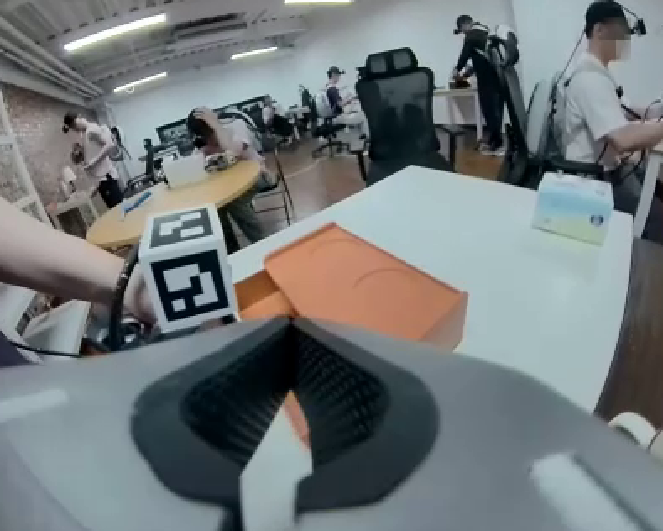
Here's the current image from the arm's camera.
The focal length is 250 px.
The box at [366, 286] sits 307 mm from the camera.
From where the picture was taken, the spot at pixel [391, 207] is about 587 mm away.
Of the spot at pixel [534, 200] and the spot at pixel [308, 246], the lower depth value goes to the spot at pixel [308, 246].
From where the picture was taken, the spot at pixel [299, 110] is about 4214 mm away.
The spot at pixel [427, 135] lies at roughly 1420 mm from the camera.
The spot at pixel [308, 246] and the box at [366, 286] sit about 133 mm from each other.
